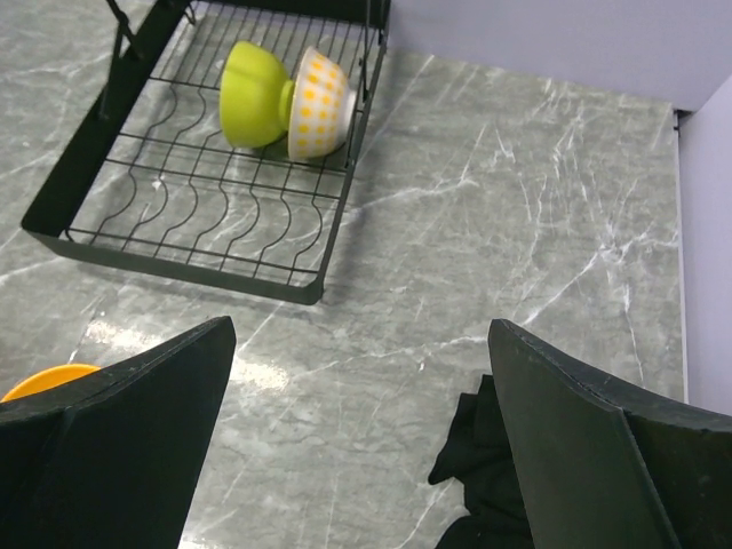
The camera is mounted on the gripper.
1. What would a ruler say the cream patterned bowl seen at (324, 100) is, lengthwise? Tell me briefly.
About 3.7 inches, I think.
2. Say which is more distant from the camera: the lime green bowl seen at (255, 102) or the black cloth seen at (476, 456). Answer in a sentence.
The lime green bowl, it's more distant.
3. If I'm looking through this camera, how far away is the rack? Answer in a sentence.
The rack sits about 20.2 inches away.
